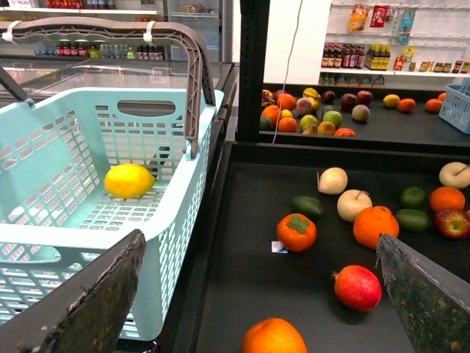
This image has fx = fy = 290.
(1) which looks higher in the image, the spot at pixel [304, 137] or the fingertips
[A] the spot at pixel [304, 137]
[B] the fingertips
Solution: A
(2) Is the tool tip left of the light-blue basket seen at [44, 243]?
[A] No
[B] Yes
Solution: A
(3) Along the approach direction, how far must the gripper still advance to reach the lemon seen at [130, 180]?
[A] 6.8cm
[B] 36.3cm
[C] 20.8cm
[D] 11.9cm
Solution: B
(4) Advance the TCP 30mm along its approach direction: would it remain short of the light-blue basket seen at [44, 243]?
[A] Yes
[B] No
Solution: A
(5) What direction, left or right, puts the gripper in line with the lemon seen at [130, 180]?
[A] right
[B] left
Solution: B
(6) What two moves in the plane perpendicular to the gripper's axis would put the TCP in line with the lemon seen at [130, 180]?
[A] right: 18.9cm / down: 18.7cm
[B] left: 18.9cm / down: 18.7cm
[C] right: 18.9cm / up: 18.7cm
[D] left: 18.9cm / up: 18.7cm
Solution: B
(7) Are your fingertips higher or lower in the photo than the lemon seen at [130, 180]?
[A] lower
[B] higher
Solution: A
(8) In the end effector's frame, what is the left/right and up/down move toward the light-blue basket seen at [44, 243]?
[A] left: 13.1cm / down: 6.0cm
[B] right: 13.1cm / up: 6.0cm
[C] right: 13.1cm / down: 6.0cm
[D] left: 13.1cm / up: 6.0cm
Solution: A
